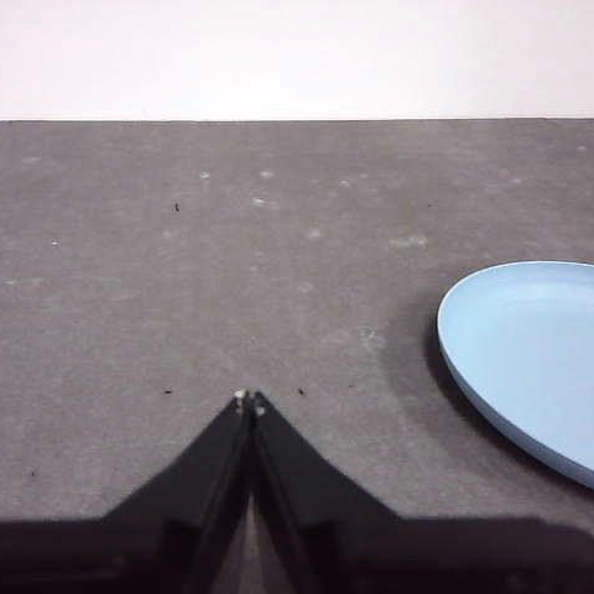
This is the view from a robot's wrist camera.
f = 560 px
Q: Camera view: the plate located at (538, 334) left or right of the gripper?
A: right
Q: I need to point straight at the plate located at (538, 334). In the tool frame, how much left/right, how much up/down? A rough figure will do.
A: right by 18 cm / down by 7 cm
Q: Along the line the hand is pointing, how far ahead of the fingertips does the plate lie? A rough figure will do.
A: approx. 21 cm
